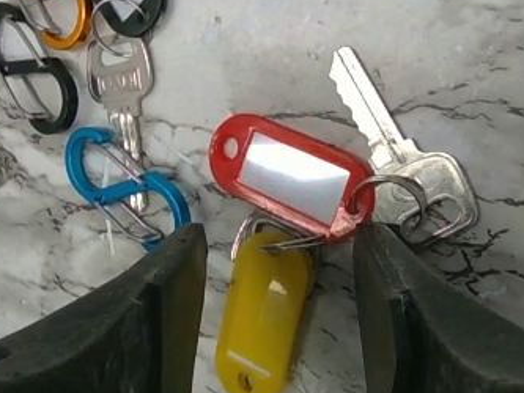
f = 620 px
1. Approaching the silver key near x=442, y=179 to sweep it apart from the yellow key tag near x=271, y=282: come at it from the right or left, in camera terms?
left
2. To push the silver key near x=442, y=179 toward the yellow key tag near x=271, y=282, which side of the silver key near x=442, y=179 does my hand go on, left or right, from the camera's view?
right
